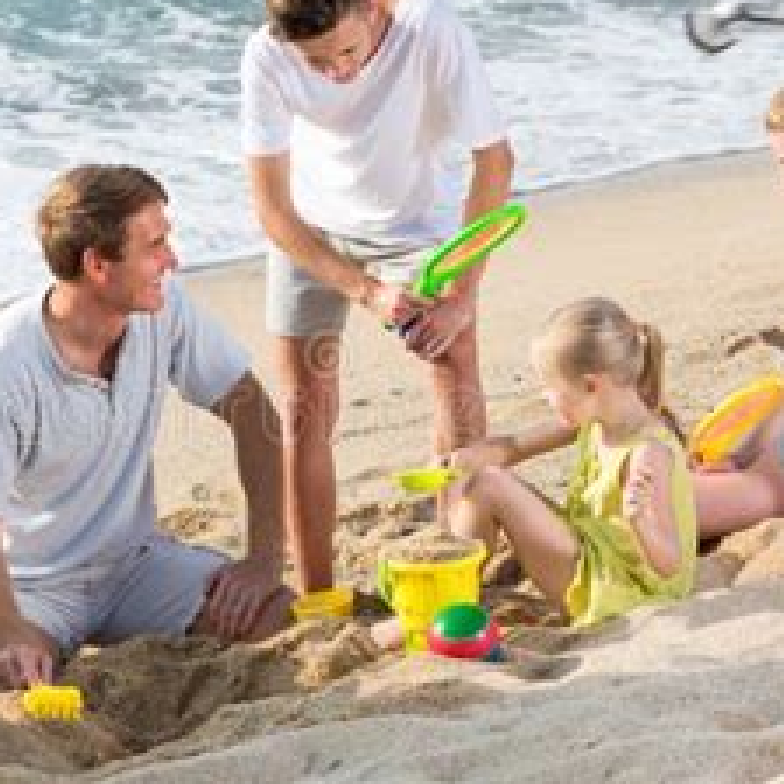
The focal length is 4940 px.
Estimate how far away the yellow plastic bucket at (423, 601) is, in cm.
951.7
